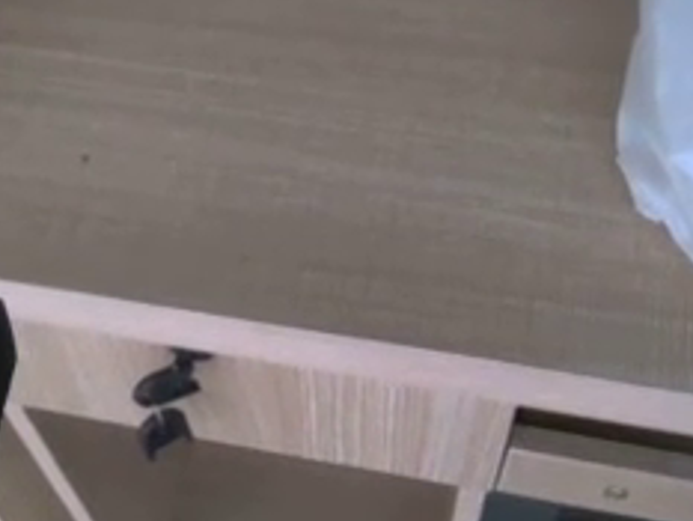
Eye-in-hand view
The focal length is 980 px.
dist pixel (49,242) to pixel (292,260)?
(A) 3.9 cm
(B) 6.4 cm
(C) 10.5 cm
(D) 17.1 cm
C
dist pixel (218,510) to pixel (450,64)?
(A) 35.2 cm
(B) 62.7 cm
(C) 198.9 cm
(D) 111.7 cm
B
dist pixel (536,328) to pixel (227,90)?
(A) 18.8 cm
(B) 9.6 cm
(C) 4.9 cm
A
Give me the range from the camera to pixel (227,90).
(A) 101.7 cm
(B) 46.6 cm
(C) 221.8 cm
B
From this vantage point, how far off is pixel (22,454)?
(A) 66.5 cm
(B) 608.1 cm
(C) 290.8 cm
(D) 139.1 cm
A
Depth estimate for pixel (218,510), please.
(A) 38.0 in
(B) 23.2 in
A
